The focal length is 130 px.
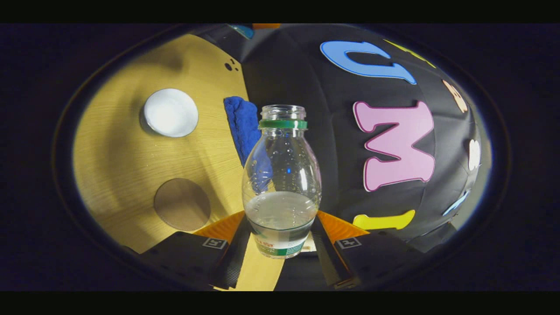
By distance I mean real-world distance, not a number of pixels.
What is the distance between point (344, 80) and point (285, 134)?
1.369 feet

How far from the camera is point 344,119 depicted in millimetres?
365

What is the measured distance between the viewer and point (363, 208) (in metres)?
0.454

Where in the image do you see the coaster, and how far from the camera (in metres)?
(181, 204), 0.140 metres

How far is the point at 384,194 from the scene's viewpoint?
39.0 centimetres

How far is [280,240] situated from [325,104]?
444 mm

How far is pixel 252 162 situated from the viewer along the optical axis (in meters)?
0.098

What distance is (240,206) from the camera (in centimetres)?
29.8

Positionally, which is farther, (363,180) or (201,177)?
(363,180)

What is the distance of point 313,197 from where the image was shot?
0.100 meters

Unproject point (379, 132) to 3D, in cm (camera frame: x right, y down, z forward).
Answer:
(33.1, -13.4, 32.5)

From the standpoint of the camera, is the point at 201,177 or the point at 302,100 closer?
the point at 201,177

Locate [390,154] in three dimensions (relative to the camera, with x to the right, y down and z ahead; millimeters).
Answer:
(388, -54, 332)

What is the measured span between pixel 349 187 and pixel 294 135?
1.477 ft

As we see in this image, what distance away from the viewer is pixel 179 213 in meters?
0.128

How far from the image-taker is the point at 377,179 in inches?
15.30

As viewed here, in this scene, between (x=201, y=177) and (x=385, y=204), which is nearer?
(x=201, y=177)

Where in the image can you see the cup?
(170, 112)

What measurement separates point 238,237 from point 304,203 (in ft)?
0.200

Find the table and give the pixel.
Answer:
(113, 175)
